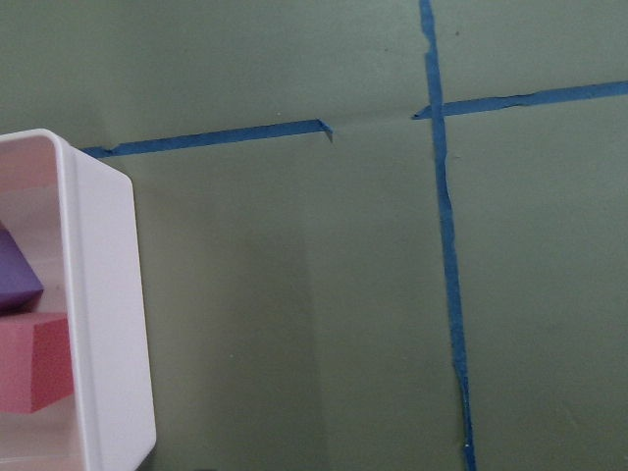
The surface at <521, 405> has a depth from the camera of 33.6 centimeters.
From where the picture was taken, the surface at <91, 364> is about 27.5 centimeters away.
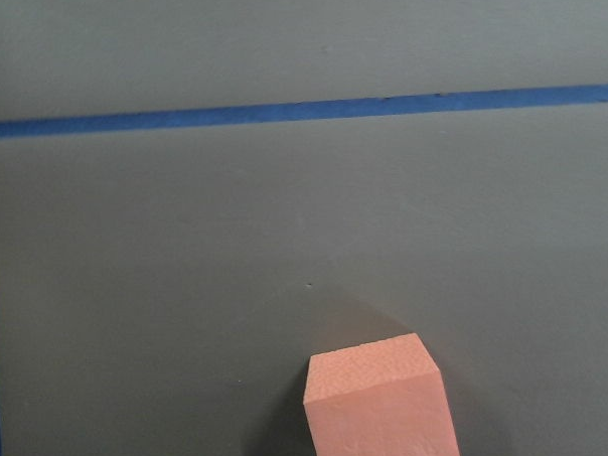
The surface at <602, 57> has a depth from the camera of 25.0 centimeters.
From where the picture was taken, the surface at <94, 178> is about 26.9 centimeters away.
